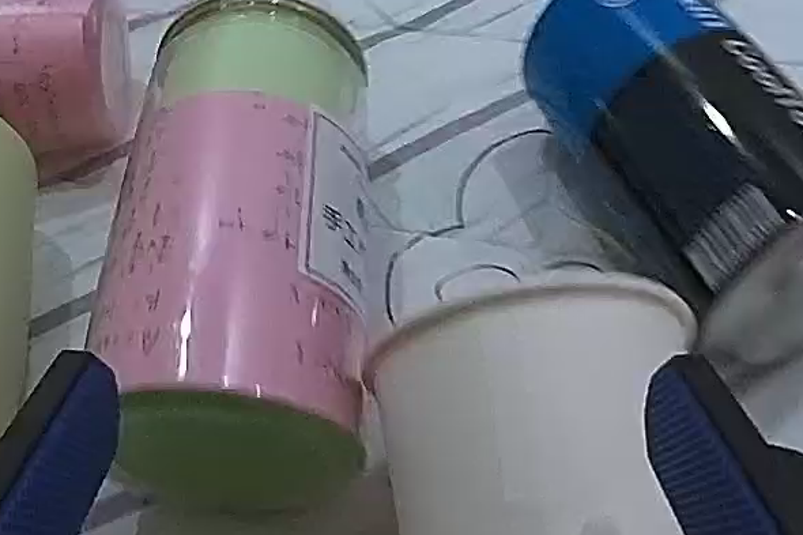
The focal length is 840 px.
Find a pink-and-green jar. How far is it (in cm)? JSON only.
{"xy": [245, 249], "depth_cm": 17.8}
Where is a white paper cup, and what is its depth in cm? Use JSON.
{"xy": [551, 497], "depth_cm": 13.2}
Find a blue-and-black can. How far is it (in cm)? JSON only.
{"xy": [707, 143], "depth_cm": 19.1}
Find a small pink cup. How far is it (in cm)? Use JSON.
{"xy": [21, 66], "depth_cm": 25.6}
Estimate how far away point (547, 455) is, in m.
0.136
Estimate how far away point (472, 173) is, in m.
0.266
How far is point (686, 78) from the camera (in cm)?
20.2
